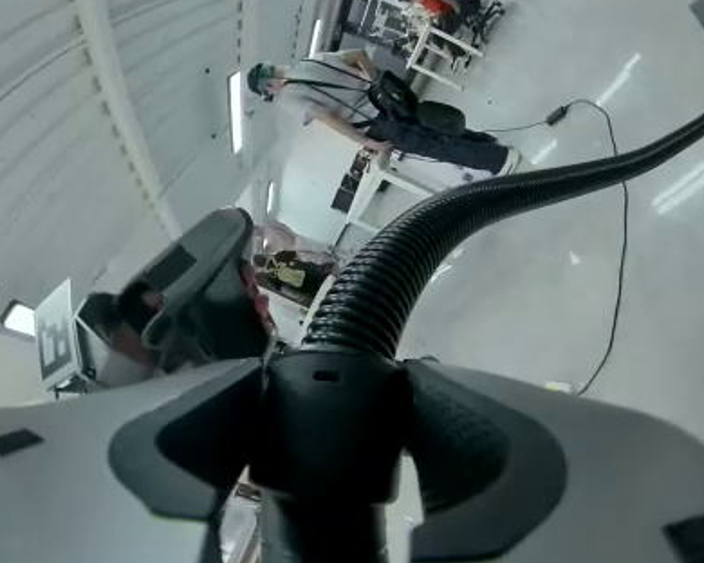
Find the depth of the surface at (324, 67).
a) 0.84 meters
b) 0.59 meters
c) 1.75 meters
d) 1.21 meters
d
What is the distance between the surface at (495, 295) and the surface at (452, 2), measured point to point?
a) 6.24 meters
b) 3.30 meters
b
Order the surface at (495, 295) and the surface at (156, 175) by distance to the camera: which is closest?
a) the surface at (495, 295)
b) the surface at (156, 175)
a
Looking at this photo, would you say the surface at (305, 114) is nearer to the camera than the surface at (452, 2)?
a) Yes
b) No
a
